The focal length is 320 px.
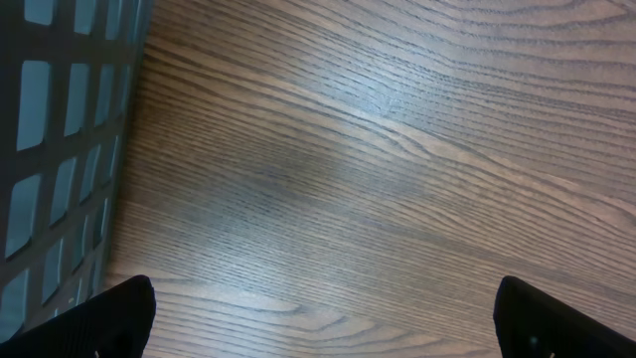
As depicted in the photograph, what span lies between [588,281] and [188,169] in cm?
35.1

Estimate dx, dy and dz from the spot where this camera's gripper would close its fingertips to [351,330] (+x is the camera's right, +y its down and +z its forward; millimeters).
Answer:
(28, 96, 183)

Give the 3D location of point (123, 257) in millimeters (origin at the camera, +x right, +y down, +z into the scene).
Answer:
(-148, 58, 241)

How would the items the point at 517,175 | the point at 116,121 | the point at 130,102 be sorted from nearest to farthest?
the point at 116,121, the point at 130,102, the point at 517,175

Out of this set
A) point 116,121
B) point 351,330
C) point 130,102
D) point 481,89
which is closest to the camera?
point 116,121

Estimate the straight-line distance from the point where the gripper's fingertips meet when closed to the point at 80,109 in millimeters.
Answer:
117

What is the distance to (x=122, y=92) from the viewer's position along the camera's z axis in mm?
181

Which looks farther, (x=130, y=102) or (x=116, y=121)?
(x=130, y=102)

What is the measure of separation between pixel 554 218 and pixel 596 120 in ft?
0.266

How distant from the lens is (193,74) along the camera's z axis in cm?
20.9

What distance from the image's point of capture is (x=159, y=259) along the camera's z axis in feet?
0.800

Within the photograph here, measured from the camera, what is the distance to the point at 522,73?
0.745 ft

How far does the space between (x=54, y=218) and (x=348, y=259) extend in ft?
0.622

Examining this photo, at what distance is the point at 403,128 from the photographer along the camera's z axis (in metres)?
0.231

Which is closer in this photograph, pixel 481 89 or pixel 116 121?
pixel 116 121

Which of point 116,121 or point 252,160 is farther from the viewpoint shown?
point 252,160

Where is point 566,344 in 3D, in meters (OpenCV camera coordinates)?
(0.049, 0.033, 0.064)

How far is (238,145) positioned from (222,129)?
15 millimetres

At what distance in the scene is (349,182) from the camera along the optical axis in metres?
0.239

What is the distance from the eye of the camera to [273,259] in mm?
252

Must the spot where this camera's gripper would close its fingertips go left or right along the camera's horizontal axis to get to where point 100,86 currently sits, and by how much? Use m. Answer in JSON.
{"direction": "left", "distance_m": 0.097}

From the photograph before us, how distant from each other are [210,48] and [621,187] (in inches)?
13.12

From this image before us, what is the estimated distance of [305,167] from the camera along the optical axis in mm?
233

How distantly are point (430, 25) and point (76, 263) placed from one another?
0.248 meters

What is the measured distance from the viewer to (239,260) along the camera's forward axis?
250 mm

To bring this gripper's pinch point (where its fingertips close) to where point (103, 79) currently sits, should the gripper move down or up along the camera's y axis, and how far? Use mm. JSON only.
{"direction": "up", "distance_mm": 79}

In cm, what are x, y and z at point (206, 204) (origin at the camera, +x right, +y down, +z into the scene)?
(-8.3, 1.8, 23.5)
